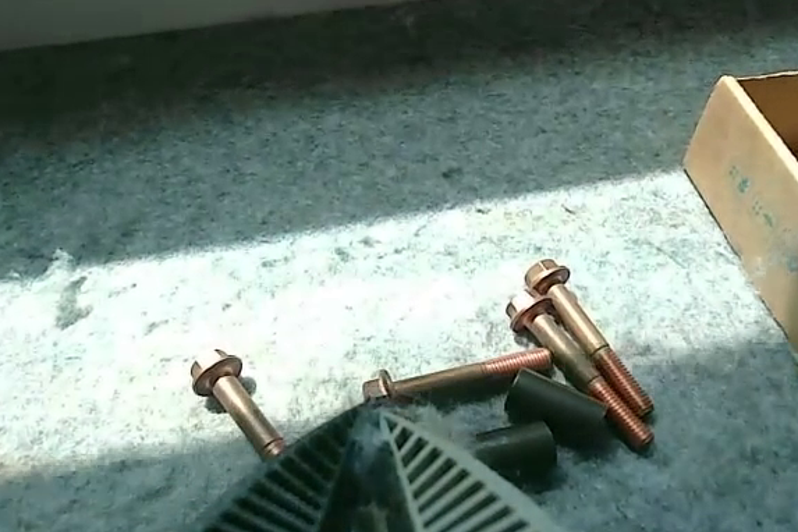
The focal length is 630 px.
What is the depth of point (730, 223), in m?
0.287
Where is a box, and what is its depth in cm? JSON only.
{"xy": [769, 159], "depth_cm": 25.5}
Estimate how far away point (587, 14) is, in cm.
41.2
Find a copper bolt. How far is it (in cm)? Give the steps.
Position in the image: (503, 368)
Opposite edges: (362, 388), (551, 361)
Apparent span = √((551 − 362)² + (388 − 361)²) = 191 px
Actual span ≈ 7.5 cm
Depth = focal length × actual span / apparent span = 630 × 7.5 / 191 = 24.7 cm
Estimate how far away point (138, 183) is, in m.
0.318
